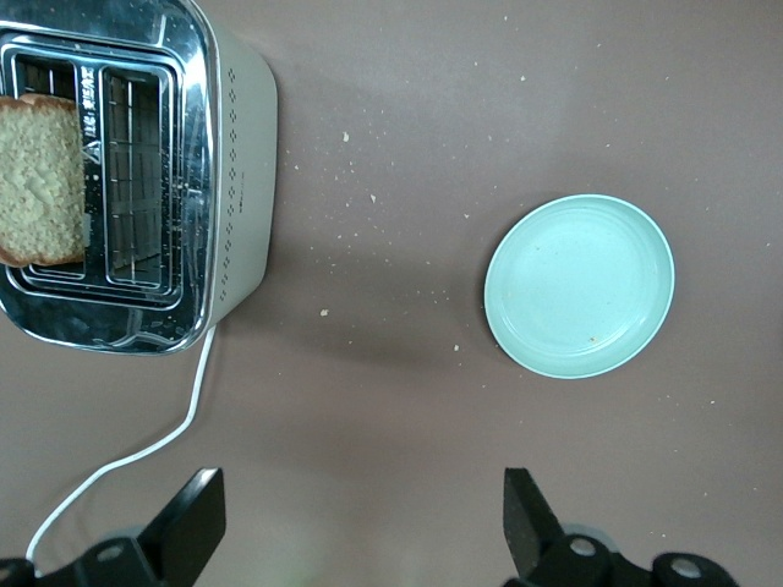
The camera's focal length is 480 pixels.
the slice at (x=42, y=170) forward offset from fingertips along the gripper's pointing direction: 0.142m.
offset from gripper axis to the blue plate at (x=580, y=286): 0.208m to the right, 0.044m up.
L/R of the toaster at (x=175, y=100) w.r.t. gripper: Left.
sideways alignment to the slice at (x=42, y=170): 0.212m to the left.
distance camera to the toaster at (x=175, y=100): 0.292m.
